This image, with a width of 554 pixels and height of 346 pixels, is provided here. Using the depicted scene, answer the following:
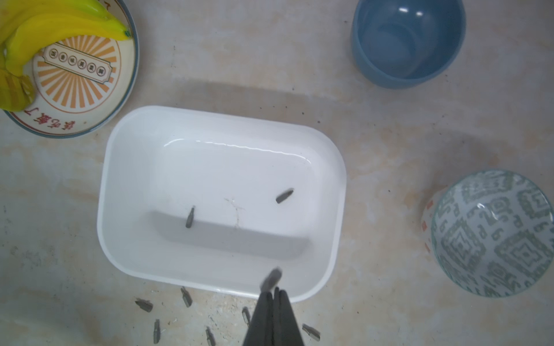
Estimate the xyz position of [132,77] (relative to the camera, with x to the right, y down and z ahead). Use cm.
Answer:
(-18.0, -12.3, 24.9)

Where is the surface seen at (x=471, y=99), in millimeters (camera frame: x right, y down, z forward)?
(249, -96, 244)

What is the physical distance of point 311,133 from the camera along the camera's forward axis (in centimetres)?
20.3

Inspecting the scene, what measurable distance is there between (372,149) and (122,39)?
344 millimetres

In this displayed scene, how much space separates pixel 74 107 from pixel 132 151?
13.7 cm

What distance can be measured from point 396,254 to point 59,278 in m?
0.459

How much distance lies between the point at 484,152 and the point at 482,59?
0.358 ft

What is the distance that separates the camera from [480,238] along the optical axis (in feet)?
0.754

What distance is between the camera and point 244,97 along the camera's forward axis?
257 mm

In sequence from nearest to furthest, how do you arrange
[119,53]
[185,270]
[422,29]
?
[185,270], [422,29], [119,53]

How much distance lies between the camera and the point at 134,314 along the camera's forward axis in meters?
0.266

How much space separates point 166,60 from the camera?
0.261 metres

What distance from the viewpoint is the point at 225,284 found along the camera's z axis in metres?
0.193

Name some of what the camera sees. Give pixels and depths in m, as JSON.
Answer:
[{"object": "grey-green patterned bowl", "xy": [492, 233], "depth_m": 0.225}, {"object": "white storage box", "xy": [126, 179], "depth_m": 0.211}, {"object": "blue bowl", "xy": [407, 41], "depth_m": 0.243}]

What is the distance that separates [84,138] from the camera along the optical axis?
269 millimetres

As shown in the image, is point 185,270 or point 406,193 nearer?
point 185,270

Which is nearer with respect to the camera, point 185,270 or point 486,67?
point 185,270

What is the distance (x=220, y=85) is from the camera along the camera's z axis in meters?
0.258
